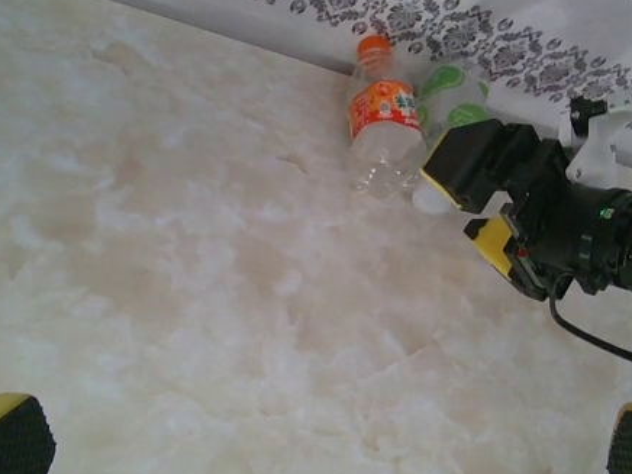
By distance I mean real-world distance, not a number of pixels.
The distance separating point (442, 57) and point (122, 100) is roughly 30 centimeters.
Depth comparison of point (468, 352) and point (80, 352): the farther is point (468, 352).
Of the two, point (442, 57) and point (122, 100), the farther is point (442, 57).
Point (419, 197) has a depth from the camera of 46 centimeters.
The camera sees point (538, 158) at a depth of 35 centimeters.
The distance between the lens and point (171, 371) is 35 centimeters.
